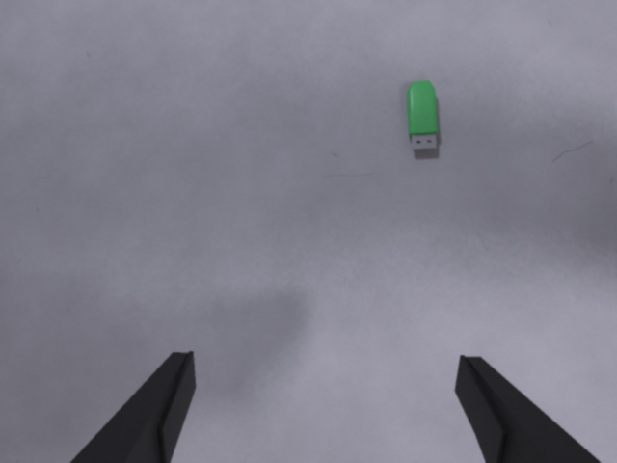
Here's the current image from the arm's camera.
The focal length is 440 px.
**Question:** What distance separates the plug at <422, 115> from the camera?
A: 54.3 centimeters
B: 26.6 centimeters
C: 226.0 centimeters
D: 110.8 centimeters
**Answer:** B

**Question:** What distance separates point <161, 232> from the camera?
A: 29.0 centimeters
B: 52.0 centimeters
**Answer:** A

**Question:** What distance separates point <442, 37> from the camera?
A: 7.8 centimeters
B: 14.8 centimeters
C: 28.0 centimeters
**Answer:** C

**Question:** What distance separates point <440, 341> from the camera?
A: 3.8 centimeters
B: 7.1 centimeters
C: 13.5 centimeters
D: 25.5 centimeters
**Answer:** D

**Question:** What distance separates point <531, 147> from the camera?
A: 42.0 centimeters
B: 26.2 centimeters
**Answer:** B

